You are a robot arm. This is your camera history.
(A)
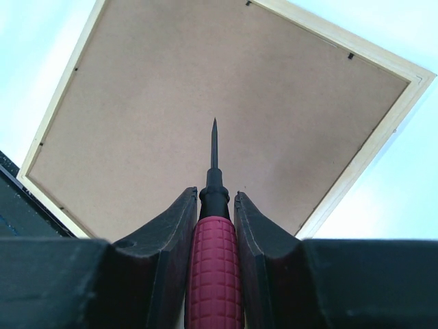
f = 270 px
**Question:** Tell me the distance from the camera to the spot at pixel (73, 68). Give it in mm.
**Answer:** Approximately 396 mm.

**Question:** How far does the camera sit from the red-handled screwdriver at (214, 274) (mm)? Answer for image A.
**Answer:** Approximately 93 mm.

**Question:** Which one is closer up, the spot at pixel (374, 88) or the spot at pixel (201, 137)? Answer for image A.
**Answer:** The spot at pixel (374, 88).

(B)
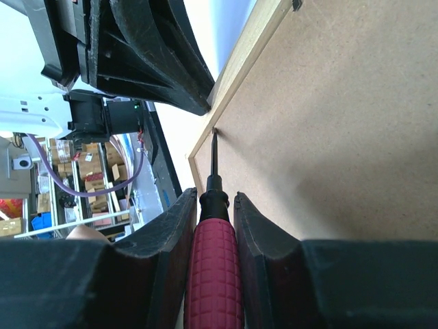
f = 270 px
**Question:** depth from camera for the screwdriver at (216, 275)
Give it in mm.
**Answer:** Approximately 89 mm.

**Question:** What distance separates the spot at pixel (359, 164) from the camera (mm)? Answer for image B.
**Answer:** Approximately 101 mm.

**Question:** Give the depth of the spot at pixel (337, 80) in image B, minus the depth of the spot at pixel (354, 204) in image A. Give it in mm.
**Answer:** -177 mm.

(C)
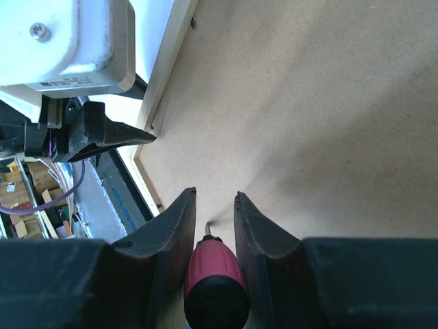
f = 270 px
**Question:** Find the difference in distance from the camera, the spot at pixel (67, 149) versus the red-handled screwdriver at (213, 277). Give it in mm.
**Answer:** Approximately 110 mm.

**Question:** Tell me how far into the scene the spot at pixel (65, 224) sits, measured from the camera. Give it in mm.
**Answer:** Approximately 3402 mm.

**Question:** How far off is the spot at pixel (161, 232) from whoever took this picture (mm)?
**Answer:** Approximately 86 mm.

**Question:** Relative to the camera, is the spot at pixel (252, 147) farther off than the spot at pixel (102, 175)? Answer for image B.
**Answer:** No.

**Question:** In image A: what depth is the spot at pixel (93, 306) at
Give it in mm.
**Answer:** Approximately 29 mm.

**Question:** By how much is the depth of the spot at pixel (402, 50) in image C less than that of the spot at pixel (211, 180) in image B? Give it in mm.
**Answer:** 55 mm.

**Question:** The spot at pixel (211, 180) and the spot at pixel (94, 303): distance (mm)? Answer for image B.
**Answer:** Approximately 120 mm.

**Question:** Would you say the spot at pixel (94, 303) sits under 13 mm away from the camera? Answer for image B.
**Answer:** No.

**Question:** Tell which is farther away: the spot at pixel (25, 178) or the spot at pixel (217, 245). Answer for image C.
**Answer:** The spot at pixel (25, 178).

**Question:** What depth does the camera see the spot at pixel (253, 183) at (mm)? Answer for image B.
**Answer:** Approximately 175 mm.

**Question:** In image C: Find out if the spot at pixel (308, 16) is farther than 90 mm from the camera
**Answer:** Yes.

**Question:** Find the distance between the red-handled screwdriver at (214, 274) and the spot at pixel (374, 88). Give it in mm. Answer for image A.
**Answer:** Approximately 266 mm.

